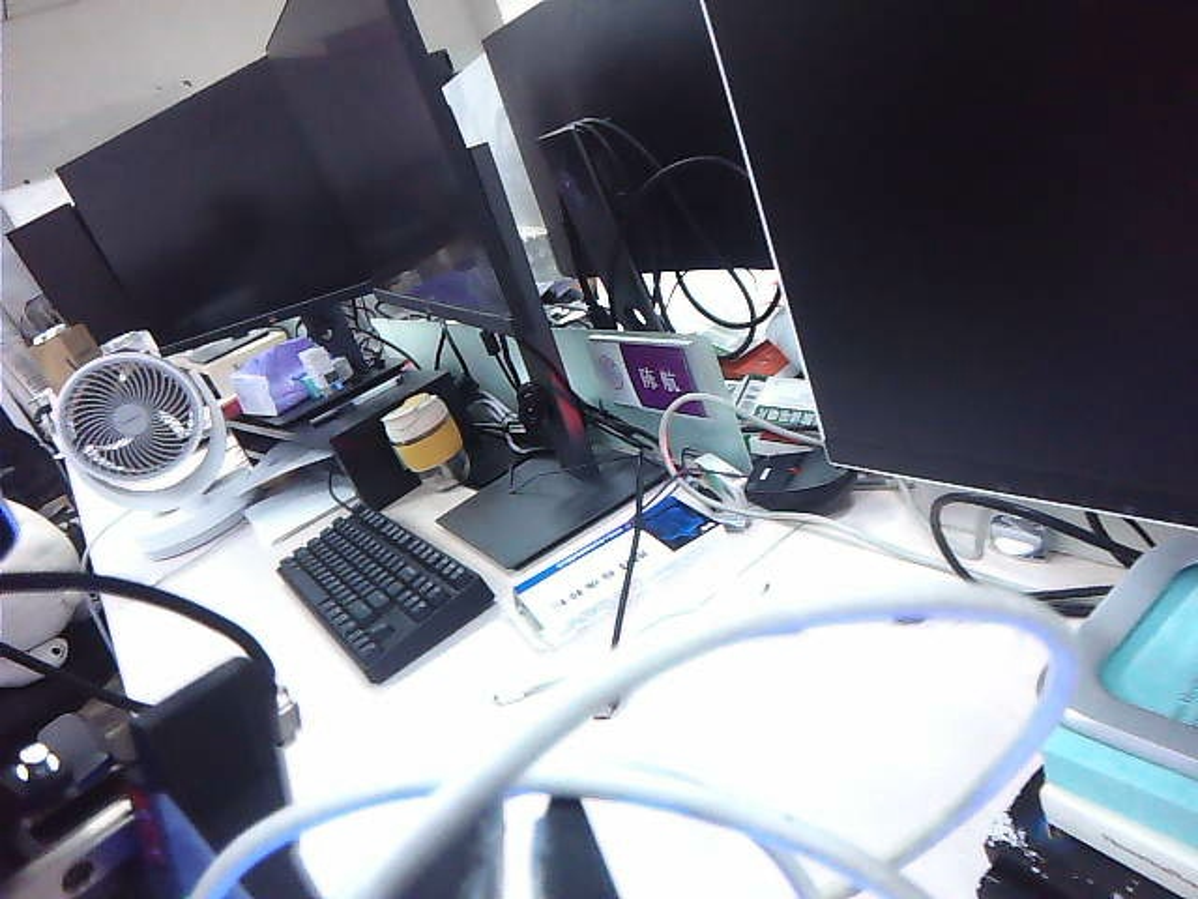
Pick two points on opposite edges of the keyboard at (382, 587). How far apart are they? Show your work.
Physical size ≈ 13.0 cm
Opposite edges: (331, 632), (431, 545)
Size in pixels = sqrt((431 - 331)^2 + (632 - 545)^2) = 133 px
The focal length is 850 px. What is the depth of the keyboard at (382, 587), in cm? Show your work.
Distance from the camera = focal length * physical size / size in pixels = 850 * 13.0 / 133 = 83.1 cm
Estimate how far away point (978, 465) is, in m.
0.395
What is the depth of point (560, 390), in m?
0.941
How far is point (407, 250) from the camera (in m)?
0.902
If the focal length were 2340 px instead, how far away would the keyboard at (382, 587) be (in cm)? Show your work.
Distance from the camera = focal length * physical size / size in pixels = 2340 * 13.0 / 133 = 228.7 cm
